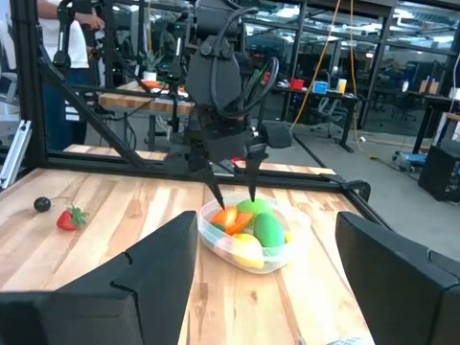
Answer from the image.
- the tupperware seen at (247, 238) lateral side: left
- TCP to the tupperware seen at (247, 238) along tool axis (centimetres): 29.3
- tool-frame up/down offset to the tupperware seen at (247, 238) (centimetres; count up as positive): -19.3
